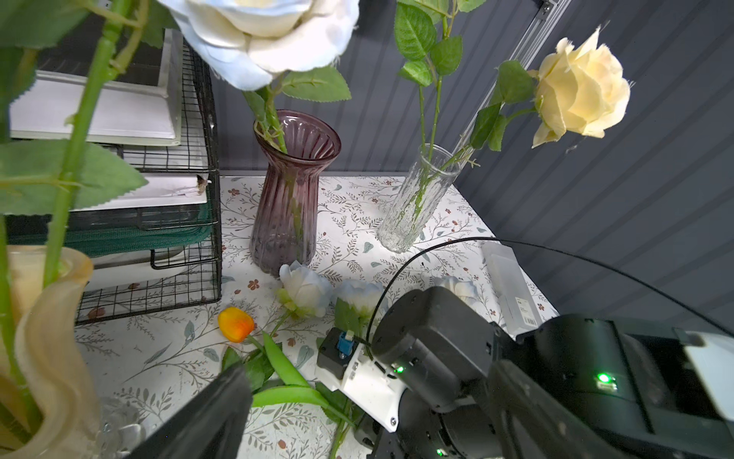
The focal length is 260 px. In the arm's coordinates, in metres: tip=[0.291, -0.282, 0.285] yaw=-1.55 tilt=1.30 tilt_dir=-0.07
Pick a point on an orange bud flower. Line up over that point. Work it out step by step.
Orange bud flower: at (236, 323)
Spot straight below the gripper: below the picture
Gap right in the picture ≈ -0.093 m
Gap up in the picture ≈ 0.123 m
Picture right, in the arm's axes = (cos(yaw), sin(yaw)) = (cos(-1.55), sin(-1.55)) = (0.021, -1.000)
Picture up, in the arm's axes = (-sin(yaw), cos(yaw)) = (1.000, 0.021)
Move = gap right * picture right + gap up * picture up = -0.093 * (0.021, -1.000) + 0.123 * (1.000, 0.021) = (0.121, 0.096) m
Target = tip + move = (0.291, -0.282) + (0.121, 0.096) = (0.412, -0.186) m
Distance to move = sqrt(0.121^2 + 0.096^2) = 0.154 m
Lined up before moving (within 0.02 m)? 0.154 >= 0.02, so no
